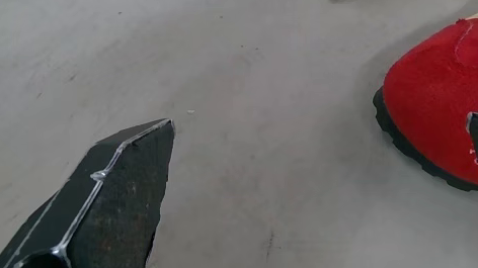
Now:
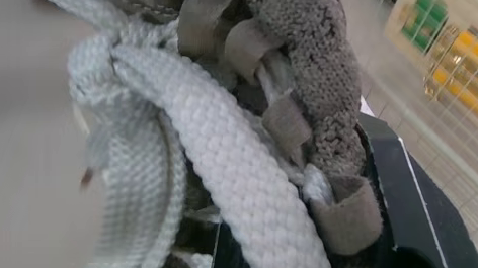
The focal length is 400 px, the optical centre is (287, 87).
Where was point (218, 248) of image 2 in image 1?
on the gripper
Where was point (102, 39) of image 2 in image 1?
moved
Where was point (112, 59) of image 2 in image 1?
moved
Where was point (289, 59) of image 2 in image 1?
moved
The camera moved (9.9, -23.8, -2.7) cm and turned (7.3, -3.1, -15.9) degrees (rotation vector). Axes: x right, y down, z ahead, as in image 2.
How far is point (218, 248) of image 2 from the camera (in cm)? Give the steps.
Match in image 1: it moves with the camera, so can't triangulate
Estimated depth ≈ 6.1 cm
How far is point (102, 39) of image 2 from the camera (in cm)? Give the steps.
Match in image 1: it moved, so can't triangulate
Estimated depth ≈ 7.4 cm
